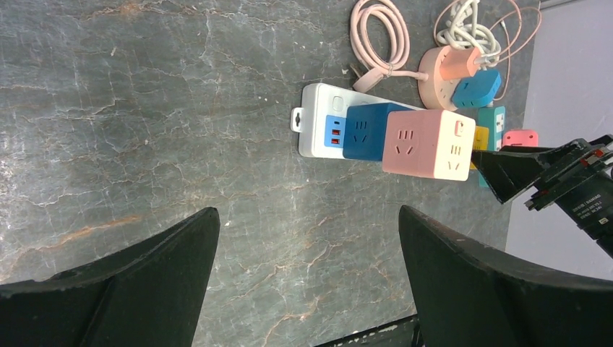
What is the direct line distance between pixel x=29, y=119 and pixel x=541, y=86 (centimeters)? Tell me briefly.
Somewhere around 95.9 centimetres.
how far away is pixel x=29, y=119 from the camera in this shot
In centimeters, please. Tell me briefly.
I'd estimate 21.4 centimetres.
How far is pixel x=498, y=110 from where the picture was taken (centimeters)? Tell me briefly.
59.1 centimetres, roughly.
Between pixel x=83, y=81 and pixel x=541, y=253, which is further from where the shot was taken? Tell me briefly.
Pixel x=541, y=253, I'd say.
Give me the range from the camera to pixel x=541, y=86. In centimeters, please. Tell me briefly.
It's about 76.5 centimetres away.
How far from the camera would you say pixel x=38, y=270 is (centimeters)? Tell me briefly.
22.5 centimetres or so.
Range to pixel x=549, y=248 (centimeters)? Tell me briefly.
Close to 72.1 centimetres.
